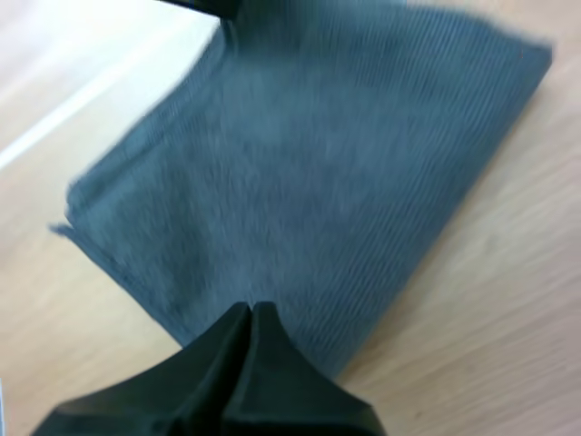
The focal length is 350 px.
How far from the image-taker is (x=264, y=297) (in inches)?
6.06

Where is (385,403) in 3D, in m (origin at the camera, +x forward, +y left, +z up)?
(0.148, -0.039, -0.078)

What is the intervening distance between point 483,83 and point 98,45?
12.26 inches

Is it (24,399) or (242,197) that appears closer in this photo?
(242,197)

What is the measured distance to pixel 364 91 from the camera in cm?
16.8

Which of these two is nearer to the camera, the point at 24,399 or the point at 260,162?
the point at 260,162

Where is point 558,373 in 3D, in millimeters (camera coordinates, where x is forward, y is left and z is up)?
(132, -100, -58)

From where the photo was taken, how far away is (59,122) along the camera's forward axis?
0.289m

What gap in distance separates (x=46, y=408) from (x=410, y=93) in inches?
10.41

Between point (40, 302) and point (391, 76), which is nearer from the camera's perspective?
point (391, 76)

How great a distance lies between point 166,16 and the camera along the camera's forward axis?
0.285m

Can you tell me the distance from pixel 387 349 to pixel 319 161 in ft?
0.296

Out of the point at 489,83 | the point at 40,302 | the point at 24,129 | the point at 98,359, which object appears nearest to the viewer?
the point at 489,83

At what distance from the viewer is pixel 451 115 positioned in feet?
0.496

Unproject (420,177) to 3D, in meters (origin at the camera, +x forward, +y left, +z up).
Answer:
(0.149, -0.054, 0.018)

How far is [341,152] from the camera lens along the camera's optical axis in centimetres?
16.3

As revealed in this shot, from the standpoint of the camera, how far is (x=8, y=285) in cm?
24.8

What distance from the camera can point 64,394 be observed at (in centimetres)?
20.4

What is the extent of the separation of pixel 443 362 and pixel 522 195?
81 mm

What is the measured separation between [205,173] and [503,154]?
0.144 metres

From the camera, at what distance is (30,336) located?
22.7 cm

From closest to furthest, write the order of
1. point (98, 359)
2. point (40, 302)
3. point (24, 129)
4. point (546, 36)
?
point (546, 36) → point (98, 359) → point (40, 302) → point (24, 129)

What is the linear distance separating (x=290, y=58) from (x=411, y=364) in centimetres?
15.9
